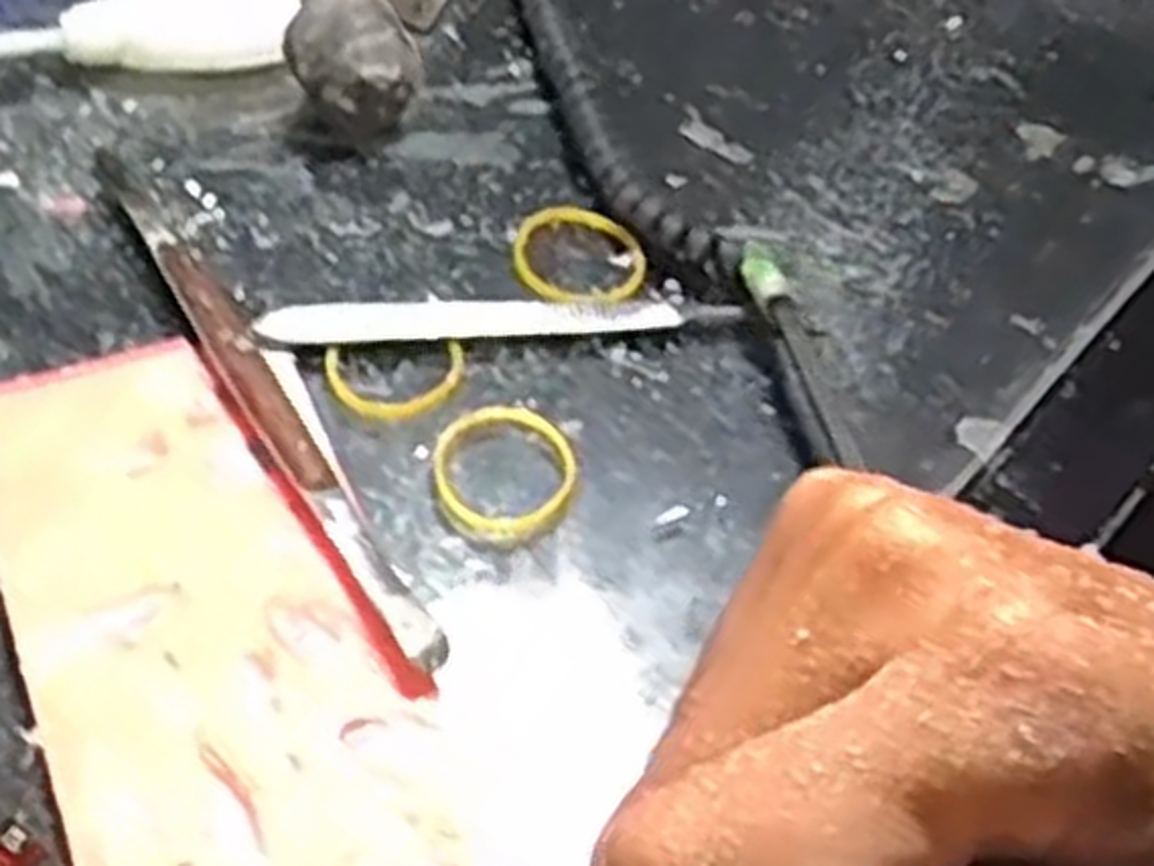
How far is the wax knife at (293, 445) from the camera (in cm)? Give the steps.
Edge pixels: (98, 158), (444, 665)
Actual size across the view ≈ 13.9 cm
Size in the image = √((444 - 98)² + (665 - 158)²) = 614 px
Focal length ≈ 1480 px
Depth = focal length · actual size / size in the image = 1480 · 13.9 / 614 = 33.5 cm
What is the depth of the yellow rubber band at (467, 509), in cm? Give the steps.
Edge pixels: (430, 478), (580, 478)
Actual size across the view ≈ 3.4 cm
Size in the image = 580 - 430 = 150 px
Depth = focal length · actual size / size in the image = 1480 · 3.4 / 150 = 33.5 cm
